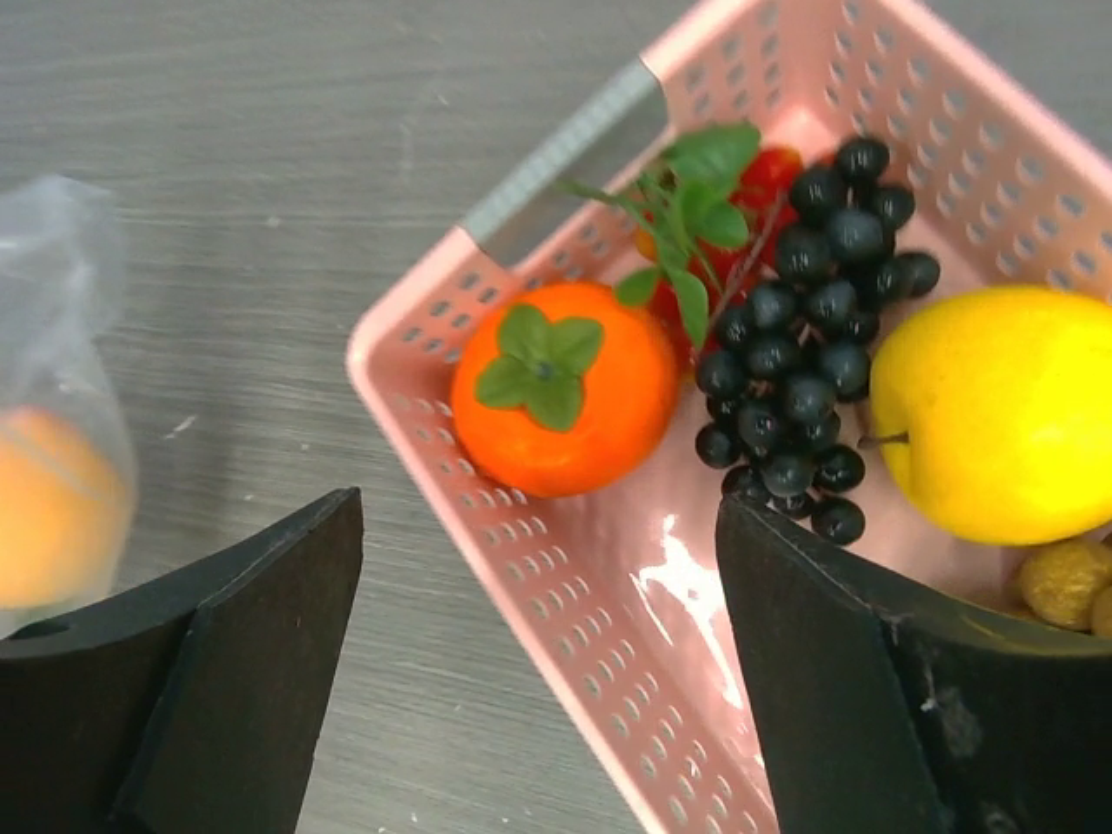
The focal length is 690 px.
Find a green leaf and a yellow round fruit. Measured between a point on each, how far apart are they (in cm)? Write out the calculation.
Green leaf: at (565, 391), depth ≈ 23.9 cm
Yellow round fruit: at (999, 419), depth ≈ 19.1 cm
Offset across the image ≈ 12.2 cm
Depth offset = 23.9 - 19.1 = 4.8 cm
Total distance = √(offset across the image² + depth offset²) = √(12.2² + 4.8²) = 13.1 cm
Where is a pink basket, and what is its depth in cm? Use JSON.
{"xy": [574, 575], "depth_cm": 26.7}
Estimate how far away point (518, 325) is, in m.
0.252
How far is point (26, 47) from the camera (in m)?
0.435
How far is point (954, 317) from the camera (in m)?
0.205
